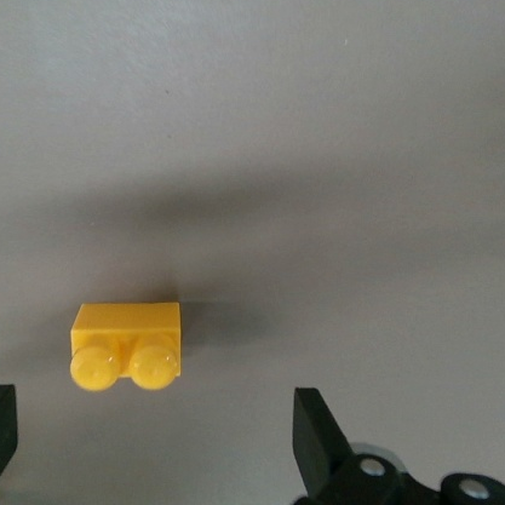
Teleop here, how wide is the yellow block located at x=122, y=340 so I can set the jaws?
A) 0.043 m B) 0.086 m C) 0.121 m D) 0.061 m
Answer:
D)
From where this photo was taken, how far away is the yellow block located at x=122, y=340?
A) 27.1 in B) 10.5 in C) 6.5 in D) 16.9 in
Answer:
B)
